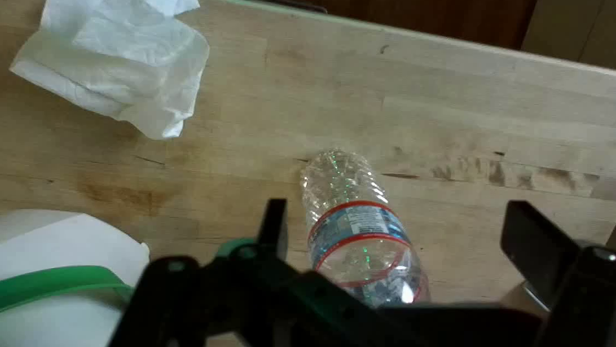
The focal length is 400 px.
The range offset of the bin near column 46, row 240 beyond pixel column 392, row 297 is 0.089 m.
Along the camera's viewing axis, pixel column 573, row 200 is 0.383 m out.
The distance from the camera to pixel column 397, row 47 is 0.309 m.
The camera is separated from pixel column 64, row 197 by 0.340 m.
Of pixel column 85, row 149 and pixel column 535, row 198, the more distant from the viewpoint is pixel column 535, row 198.
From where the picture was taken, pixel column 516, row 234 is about 0.147 m away.
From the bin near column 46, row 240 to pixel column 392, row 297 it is 0.243 m.
